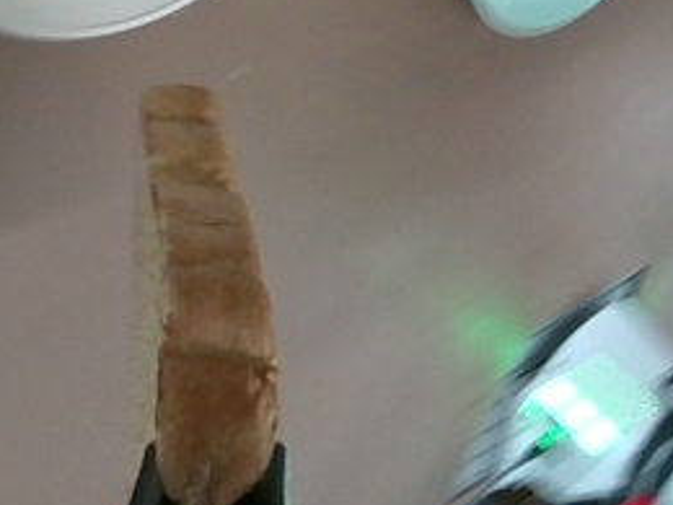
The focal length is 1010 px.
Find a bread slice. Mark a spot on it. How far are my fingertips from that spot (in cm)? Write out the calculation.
Where the fingertips would meet: at (211, 499), depth ≈ 16.4 cm
Bread slice: at (205, 301), depth ≈ 14.2 cm
Ahead = object depth - fingertip depth = 14.2 - 16.4 = -2.2 cm
Right of the fingertips ≈ 0.1 cm
Down from the fingertips ≈ -3.6 cm
Straight-line distance = √(ahead² + right² + down²) = √((-2.2)² + 0.1² + (-3.6)²) = 4.2 cm
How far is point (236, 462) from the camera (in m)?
0.133
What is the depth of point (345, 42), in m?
0.522
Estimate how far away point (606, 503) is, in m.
0.958
